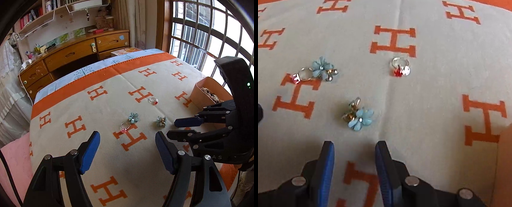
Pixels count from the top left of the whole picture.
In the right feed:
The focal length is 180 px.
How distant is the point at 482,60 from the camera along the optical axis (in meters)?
0.166

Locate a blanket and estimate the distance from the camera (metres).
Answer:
(428, 84), 0.156 metres

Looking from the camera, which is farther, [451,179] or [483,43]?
[483,43]

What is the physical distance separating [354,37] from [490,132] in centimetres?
16.3

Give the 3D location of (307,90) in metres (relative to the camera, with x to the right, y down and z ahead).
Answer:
(-0.071, -0.012, 0.159)

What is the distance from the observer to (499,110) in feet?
0.461

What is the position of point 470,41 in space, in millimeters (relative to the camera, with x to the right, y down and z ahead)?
(97, -67, 178)

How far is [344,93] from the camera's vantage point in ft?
0.511

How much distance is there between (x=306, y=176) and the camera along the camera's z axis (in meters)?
0.082

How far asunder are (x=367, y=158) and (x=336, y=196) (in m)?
0.037

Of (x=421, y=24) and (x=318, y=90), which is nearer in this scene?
(x=318, y=90)

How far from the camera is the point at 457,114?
0.141m

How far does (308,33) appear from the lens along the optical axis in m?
0.199

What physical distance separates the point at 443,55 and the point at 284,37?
19.3 centimetres

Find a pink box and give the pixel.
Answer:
(511,162)

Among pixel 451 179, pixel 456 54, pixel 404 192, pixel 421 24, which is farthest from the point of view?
pixel 421 24

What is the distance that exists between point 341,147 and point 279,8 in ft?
0.873

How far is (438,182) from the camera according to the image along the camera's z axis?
0.118 m

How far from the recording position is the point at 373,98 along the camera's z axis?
0.152m
